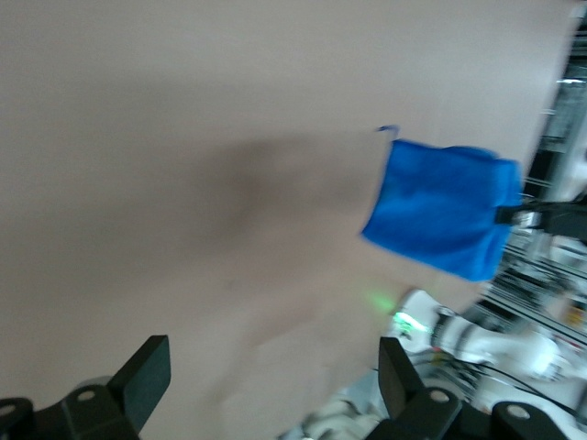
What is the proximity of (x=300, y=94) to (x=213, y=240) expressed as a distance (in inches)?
11.32

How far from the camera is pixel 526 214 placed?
0.413 m

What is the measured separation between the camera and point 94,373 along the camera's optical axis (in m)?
0.533

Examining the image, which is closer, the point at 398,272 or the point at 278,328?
the point at 278,328

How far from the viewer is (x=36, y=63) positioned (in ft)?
1.229

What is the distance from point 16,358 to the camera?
1.503 feet

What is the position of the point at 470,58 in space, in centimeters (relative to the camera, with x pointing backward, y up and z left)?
(-90.8, 42.7, -44.7)

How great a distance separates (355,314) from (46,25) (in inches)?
33.84

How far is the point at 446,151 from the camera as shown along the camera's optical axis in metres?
0.439

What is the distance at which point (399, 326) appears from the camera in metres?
1.117

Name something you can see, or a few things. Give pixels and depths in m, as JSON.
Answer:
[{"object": "towel", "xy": [444, 211], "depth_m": 0.436}]

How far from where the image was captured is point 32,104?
0.383 m

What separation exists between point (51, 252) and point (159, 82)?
25.5 centimetres

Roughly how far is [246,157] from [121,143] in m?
0.190

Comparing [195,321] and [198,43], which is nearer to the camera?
[198,43]

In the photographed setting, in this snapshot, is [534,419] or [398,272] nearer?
[534,419]

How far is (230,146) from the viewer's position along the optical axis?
21.81 inches

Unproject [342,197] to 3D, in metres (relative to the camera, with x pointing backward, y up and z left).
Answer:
(-0.767, 0.057, -0.099)
